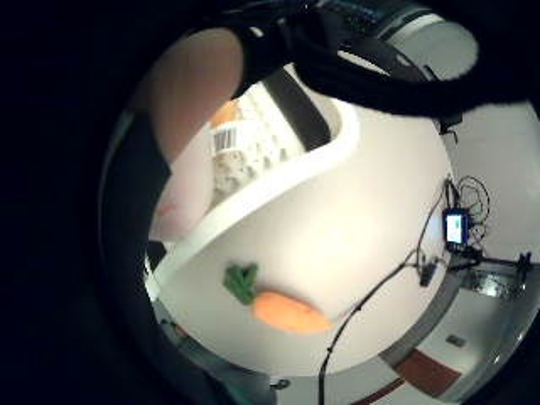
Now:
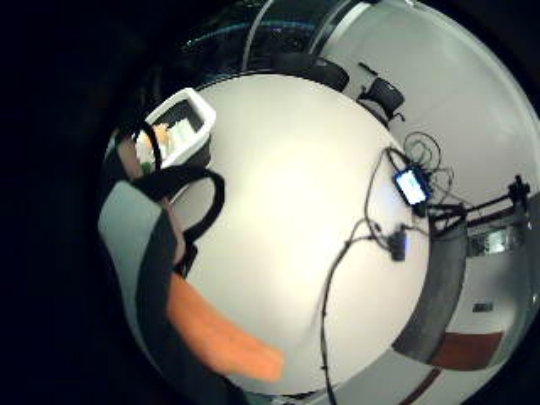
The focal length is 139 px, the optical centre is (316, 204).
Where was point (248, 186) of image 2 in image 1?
[342, 195]
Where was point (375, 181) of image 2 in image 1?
[433, 213]
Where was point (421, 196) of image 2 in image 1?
[458, 238]
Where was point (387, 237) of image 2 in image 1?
[424, 266]
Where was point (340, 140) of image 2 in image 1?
[419, 164]
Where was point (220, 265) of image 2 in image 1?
[295, 275]
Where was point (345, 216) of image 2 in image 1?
[406, 243]
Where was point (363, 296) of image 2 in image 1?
[391, 308]
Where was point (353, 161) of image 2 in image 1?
[425, 190]
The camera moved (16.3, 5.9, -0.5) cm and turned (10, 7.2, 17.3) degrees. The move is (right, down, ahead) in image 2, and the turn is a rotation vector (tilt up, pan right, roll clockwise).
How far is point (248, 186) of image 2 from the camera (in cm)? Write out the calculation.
Match in image 1: (342, 195)
Lens distortion: too large to triangulate
Estimated depth ≈ 27.3 cm
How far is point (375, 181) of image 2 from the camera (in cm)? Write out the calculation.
Match in image 1: (433, 213)
Lens distortion: too large to triangulate
Estimated depth ≈ 41.0 cm
